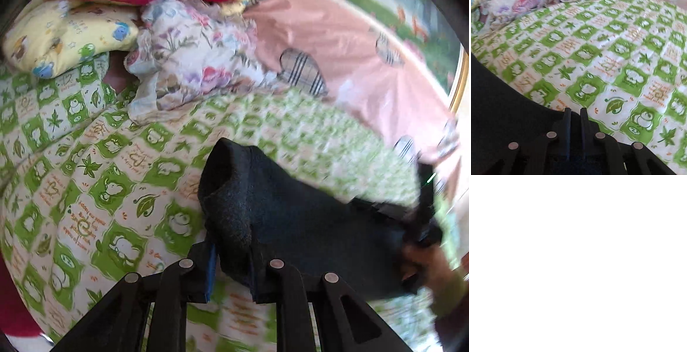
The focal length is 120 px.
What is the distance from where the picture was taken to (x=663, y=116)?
0.124m

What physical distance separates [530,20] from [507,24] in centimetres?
8.6

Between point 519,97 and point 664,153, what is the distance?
179mm

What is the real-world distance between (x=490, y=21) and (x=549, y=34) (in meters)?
0.232

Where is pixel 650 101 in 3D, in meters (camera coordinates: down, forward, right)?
(0.019, 0.137, 0.089)

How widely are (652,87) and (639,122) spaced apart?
0.053 metres

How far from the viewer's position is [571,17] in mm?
252

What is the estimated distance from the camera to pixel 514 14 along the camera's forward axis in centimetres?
28.3

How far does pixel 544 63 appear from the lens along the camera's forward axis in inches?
7.54

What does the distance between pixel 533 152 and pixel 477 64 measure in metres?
0.176

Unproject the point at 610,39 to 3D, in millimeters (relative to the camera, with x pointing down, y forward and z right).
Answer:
(-85, 202, 57)

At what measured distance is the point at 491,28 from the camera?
273mm

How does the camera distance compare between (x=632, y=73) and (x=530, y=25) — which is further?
(x=530, y=25)

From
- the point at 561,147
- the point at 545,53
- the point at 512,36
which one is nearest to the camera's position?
the point at 561,147

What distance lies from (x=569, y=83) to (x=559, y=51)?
0.069m

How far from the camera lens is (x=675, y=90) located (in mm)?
137

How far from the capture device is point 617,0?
10.70 inches

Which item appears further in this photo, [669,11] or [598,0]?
[598,0]

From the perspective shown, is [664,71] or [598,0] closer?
[664,71]

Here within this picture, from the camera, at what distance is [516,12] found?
0.285 meters

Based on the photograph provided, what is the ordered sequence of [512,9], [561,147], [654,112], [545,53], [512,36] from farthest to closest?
1. [512,9]
2. [512,36]
3. [545,53]
4. [654,112]
5. [561,147]

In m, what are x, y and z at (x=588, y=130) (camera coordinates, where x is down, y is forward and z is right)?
(0.031, 0.085, 0.007)

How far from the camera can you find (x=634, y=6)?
0.805 ft
